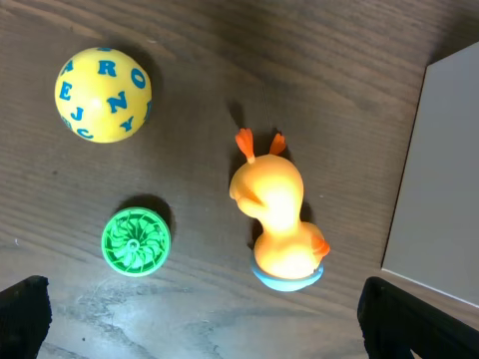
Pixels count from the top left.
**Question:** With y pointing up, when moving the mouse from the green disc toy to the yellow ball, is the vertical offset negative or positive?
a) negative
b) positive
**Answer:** b) positive

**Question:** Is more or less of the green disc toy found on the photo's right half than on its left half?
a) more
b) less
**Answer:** b) less

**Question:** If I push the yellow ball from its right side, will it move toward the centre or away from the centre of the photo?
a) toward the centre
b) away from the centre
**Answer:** b) away from the centre

